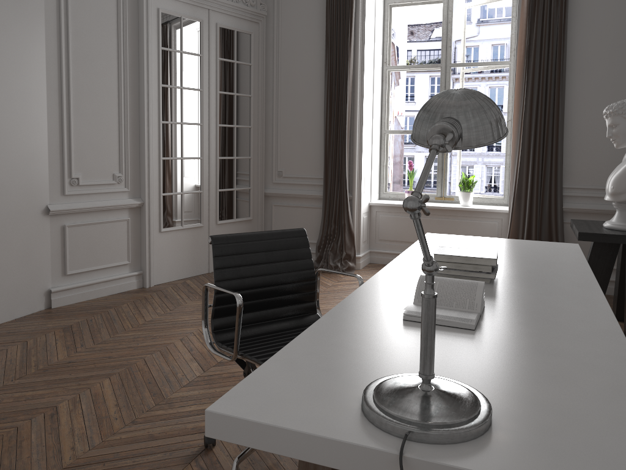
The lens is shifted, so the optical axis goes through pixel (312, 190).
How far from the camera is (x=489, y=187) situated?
28.4 feet

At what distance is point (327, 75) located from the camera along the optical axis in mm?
5682

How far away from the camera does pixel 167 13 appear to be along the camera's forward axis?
493cm

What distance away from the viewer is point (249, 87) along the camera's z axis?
5.83m

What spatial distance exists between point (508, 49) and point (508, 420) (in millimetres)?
8190

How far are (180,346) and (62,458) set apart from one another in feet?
4.22

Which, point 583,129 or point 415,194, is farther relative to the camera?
point 583,129

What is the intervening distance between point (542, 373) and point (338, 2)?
4897mm

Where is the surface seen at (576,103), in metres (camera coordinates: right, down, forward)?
(2.40, -0.80, 4.93)

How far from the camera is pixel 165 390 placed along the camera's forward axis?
113 inches

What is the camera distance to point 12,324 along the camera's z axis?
152 inches

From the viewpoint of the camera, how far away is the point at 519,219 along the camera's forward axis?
16.6 ft

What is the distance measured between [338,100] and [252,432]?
4842mm

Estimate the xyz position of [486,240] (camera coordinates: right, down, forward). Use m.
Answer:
(1.06, 0.30, 3.30)

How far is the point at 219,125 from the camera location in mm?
5504

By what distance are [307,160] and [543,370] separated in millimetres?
4710

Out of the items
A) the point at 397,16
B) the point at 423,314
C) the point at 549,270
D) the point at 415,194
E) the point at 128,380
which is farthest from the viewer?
the point at 397,16

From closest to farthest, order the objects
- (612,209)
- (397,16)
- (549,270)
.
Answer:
1. (549,270)
2. (612,209)
3. (397,16)

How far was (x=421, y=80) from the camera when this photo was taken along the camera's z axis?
29.1 ft

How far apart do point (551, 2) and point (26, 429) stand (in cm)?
505

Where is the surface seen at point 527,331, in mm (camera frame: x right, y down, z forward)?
(655, 429, 1653)

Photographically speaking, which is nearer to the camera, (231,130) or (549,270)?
(549,270)

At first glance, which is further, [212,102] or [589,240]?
[212,102]
